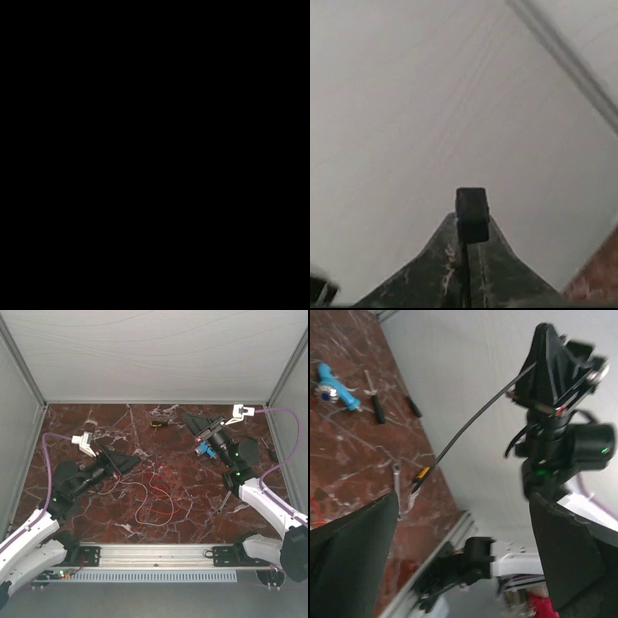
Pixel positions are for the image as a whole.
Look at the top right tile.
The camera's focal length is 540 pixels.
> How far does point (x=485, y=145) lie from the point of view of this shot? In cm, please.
87.1 cm
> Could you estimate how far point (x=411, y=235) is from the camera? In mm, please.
832 mm
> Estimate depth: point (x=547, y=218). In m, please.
0.903 m
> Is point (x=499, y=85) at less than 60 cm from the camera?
no
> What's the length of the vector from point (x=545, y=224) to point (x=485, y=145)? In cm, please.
16.9 cm
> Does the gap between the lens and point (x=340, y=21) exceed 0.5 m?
yes
